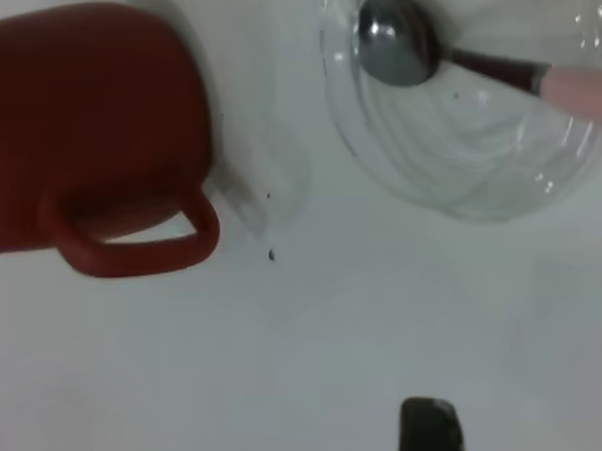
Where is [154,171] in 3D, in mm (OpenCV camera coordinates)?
(-55, -20, 332)

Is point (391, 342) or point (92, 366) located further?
point (92, 366)

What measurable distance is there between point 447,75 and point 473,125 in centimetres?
1.6

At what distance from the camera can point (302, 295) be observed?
1.085ft

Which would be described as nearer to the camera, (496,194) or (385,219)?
(496,194)

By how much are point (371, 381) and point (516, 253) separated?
9.1cm

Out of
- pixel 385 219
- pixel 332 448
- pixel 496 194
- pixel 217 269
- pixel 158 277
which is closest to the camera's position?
pixel 496 194

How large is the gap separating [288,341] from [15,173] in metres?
0.122

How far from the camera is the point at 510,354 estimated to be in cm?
25.1

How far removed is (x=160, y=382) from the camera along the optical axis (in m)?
0.462

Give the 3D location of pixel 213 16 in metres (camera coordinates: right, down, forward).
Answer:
(-0.033, -0.079, 0.332)

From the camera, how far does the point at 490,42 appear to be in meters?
0.230

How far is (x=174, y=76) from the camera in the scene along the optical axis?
13.30 inches

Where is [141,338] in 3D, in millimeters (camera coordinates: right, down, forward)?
(-85, 60, 468)

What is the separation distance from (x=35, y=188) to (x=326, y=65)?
11.0cm

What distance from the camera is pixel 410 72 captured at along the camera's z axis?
0.248m

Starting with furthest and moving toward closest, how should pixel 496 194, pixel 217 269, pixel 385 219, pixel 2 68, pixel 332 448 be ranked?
pixel 217 269, pixel 332 448, pixel 2 68, pixel 385 219, pixel 496 194

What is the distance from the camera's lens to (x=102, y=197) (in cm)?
32.1

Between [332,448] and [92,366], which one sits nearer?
[332,448]

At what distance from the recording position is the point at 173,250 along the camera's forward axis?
1.033 ft

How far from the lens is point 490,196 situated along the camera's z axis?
0.794 feet

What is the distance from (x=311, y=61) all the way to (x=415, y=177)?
0.058 metres

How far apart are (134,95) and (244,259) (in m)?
0.080
